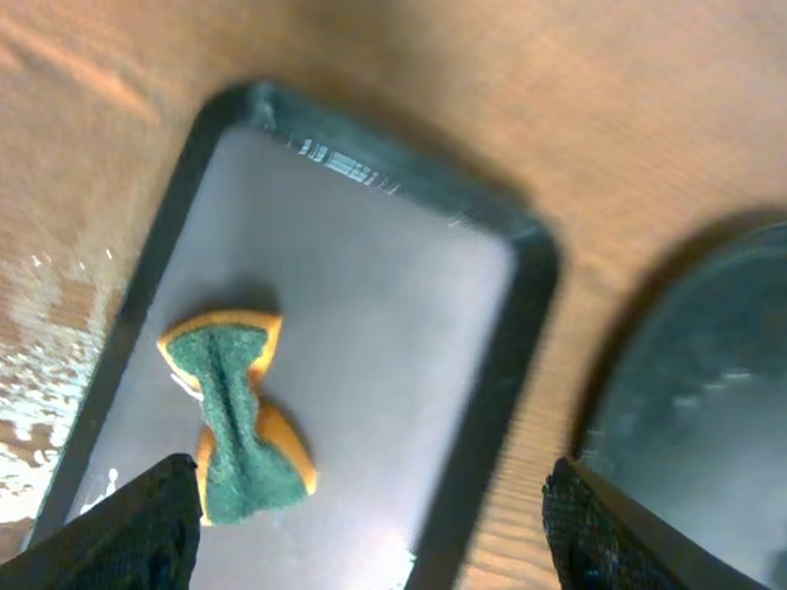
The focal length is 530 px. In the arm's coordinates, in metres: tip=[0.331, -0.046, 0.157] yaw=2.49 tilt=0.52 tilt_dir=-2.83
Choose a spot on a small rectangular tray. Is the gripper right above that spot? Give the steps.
Small rectangular tray: at (320, 228)
Spot straight below the gripper: (266, 357)
Offset right in the picture ≈ 0.030 m
Offset up in the picture ≈ 0.060 m
Picture right, in the arm's axes = (cos(yaw), sin(yaw)) = (cos(2.49), sin(2.49)) = (-0.795, 0.606)
Picture up, in the arm's axes = (-sin(yaw), cos(yaw)) = (-0.606, -0.795)
Move = offset right × picture right + offset up × picture up = 0.030 × (-0.795, 0.606) + 0.060 × (-0.606, -0.795) = (-0.060, -0.030) m
Target = tip + move = (0.331, -0.046) + (-0.060, -0.030) = (0.271, -0.076) m
Length of the move = √((-0.060)² + (-0.030)²) = 0.067 m
Lined up (within 0.02 m)? 0.067 ≥ 0.02, so no
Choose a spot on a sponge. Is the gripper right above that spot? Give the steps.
Sponge: at (258, 476)
Spot straight below the gripper: (266, 357)
Offset right in the picture ≈ -0.004 m
Offset up in the picture ≈ -0.052 m
Picture right, in the arm's axes = (cos(yaw), sin(yaw)) = (cos(2.49), sin(2.49)) = (-0.795, 0.606)
Picture up, in the arm's axes = (-sin(yaw), cos(yaw)) = (-0.606, -0.795)
Move = offset right × picture right + offset up × picture up = -0.004 × (-0.795, 0.606) + (-0.052) × (-0.606, -0.795) = (0.035, 0.039) m
Target = tip + move = (0.331, -0.046) + (0.035, 0.039) = (0.366, -0.007) m
Length of the move = √(0.035² + 0.039²) = 0.052 m
Lined up (within 0.02 m)? 0.052 ≥ 0.02, so no
